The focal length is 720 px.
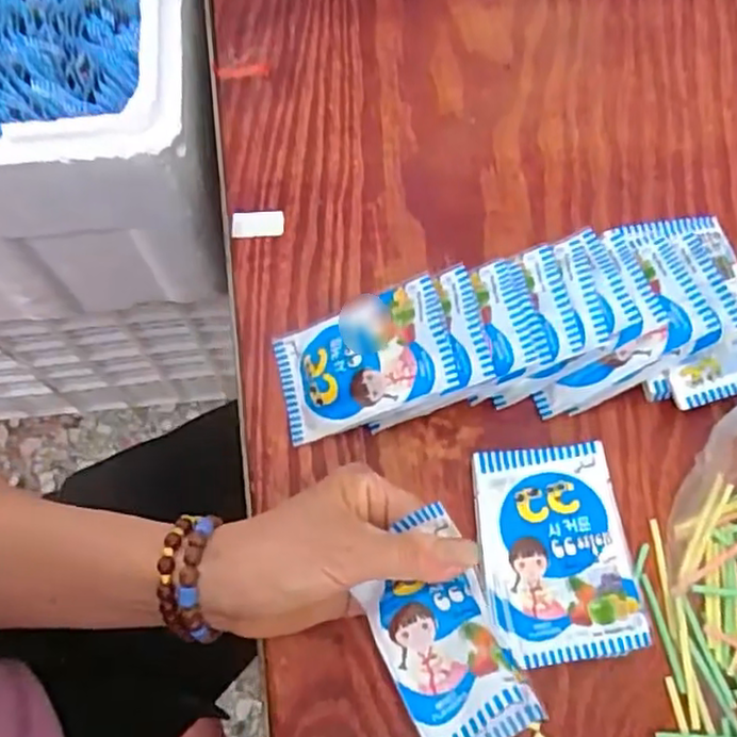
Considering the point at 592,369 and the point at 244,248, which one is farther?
the point at 244,248

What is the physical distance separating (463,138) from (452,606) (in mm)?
307

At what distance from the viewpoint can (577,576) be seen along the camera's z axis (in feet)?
1.219

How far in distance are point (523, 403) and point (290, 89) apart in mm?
266

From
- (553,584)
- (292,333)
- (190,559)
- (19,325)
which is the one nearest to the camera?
(190,559)

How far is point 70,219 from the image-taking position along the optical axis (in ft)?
1.659

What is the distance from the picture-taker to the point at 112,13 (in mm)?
634

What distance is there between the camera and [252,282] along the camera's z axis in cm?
44.7

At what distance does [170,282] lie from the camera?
0.606 meters

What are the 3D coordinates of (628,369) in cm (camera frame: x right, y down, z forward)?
(14.3, 0.0, 39.3)

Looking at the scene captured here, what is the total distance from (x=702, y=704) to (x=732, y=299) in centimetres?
21.6

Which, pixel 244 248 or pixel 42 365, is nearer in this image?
pixel 244 248

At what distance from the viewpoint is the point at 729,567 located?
379 mm

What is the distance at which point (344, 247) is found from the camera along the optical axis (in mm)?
445

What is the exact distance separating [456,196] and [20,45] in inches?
16.84

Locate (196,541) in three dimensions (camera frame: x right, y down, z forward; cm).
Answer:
(-7.8, 7.9, 32.7)

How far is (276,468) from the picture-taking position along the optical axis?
0.406 meters

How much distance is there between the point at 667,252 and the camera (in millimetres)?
399

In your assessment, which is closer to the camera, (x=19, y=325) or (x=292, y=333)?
(x=292, y=333)

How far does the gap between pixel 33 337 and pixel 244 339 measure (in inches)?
18.67

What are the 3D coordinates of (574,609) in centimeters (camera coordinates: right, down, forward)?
(10.5, 12.3, 36.6)

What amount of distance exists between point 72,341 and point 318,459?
0.525 m

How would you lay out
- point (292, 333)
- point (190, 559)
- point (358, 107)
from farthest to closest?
point (358, 107), point (292, 333), point (190, 559)
